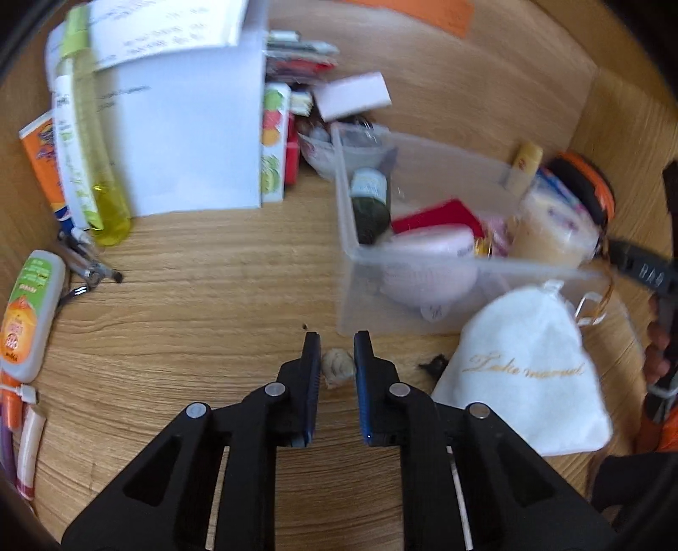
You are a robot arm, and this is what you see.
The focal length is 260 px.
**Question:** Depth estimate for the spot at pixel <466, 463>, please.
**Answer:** It's about 53mm away.

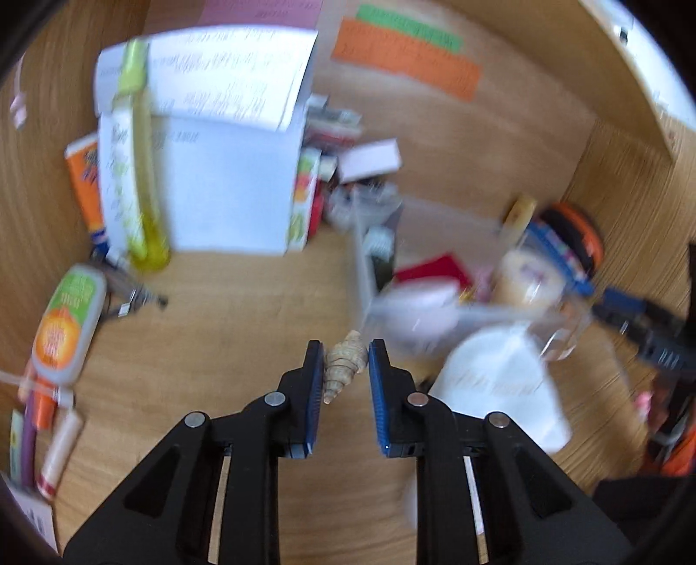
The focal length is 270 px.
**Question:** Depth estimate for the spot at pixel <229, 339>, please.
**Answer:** It's about 192mm away.

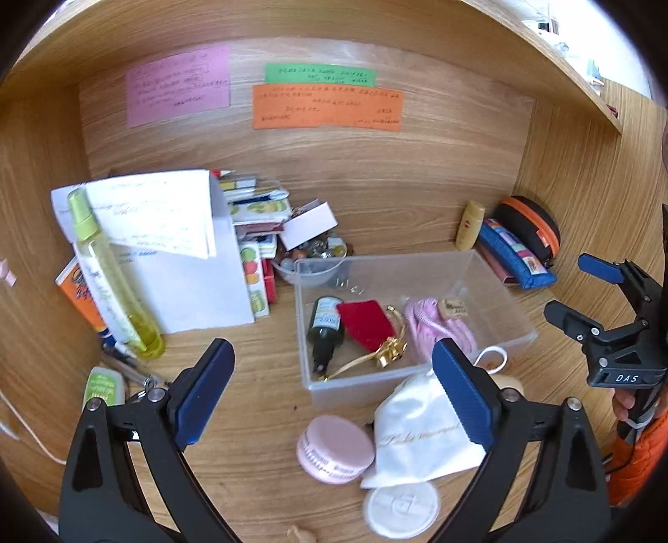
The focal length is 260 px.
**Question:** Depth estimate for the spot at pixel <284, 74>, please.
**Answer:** It's about 249mm away.

